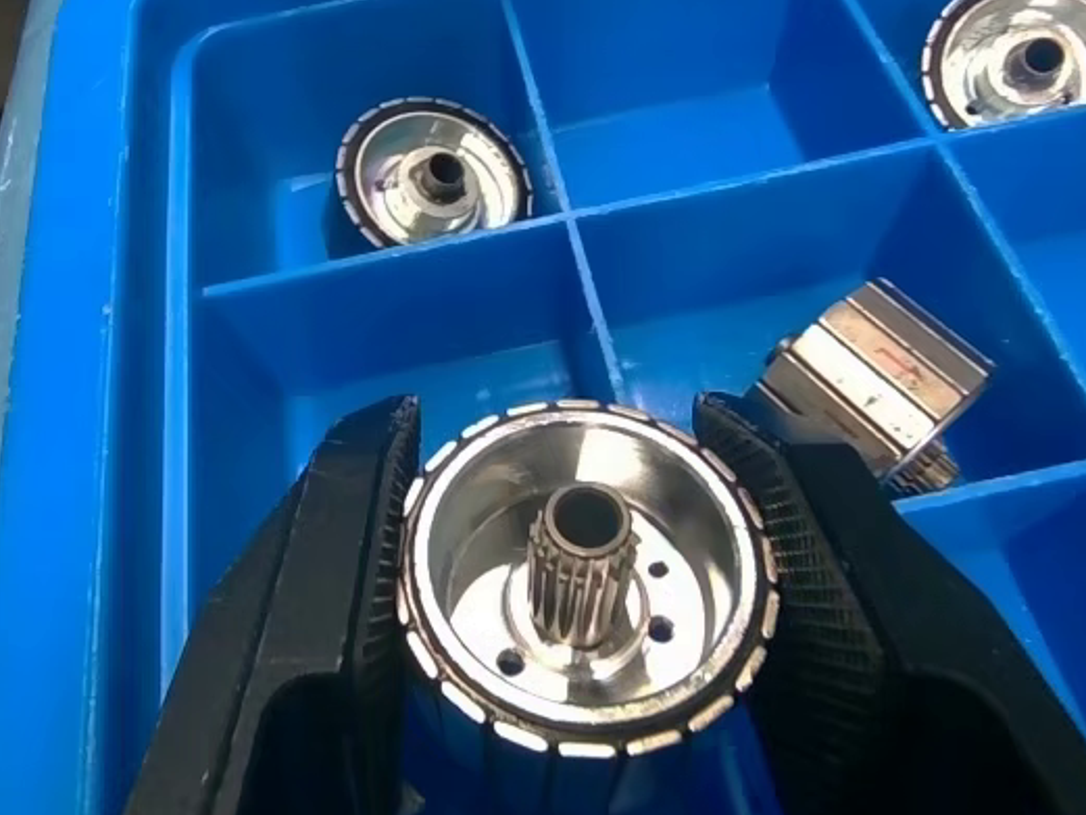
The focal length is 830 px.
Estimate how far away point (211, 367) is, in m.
0.117
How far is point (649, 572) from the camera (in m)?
0.081
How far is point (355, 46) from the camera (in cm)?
15.0
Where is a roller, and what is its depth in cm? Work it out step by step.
Location: (584, 578)
Edge pixels: (438, 737), (705, 451)
Size in the image = √((705 − 438)² + (737 − 451)²) = 391 px
True size ≈ 3.8 cm
Distance = focal length × true size / size in the image = 830 × 3.8 / 391 = 8.1 cm
